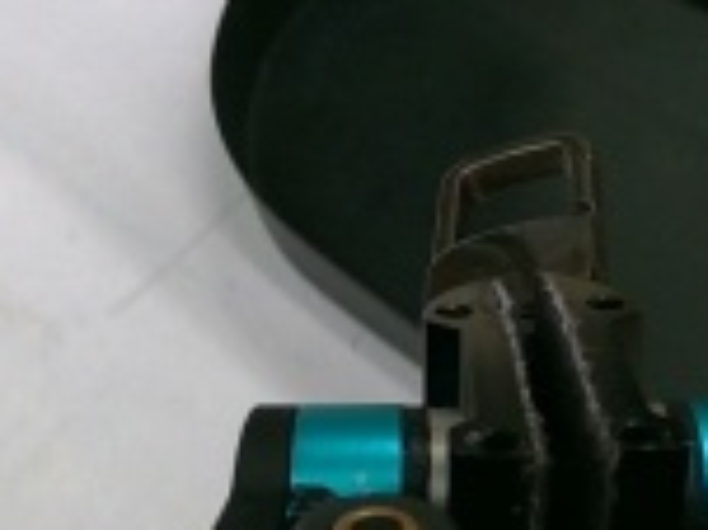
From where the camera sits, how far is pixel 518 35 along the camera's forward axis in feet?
0.951

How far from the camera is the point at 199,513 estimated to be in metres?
0.236

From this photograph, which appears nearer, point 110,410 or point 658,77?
point 110,410

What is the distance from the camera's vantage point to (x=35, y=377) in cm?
26.3

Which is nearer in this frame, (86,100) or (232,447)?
(232,447)

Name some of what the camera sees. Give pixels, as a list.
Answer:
- small dark metal clasp (518, 213)

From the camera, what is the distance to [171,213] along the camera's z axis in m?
0.282

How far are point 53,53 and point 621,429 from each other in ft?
0.906

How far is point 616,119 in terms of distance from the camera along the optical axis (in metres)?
0.270

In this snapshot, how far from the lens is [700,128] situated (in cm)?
26.3

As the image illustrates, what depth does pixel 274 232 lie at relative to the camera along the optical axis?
0.255m

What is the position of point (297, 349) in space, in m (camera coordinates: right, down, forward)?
(-0.014, 0.021, 0.254)

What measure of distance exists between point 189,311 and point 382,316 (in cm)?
5.5

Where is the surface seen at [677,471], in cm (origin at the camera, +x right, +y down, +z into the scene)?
(2.6, 1.6, 7.8)

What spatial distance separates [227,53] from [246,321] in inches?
2.93

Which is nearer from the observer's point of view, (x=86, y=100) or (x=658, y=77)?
(x=658, y=77)

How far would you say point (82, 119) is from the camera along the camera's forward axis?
12.01 inches

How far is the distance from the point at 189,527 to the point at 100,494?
0.080 ft
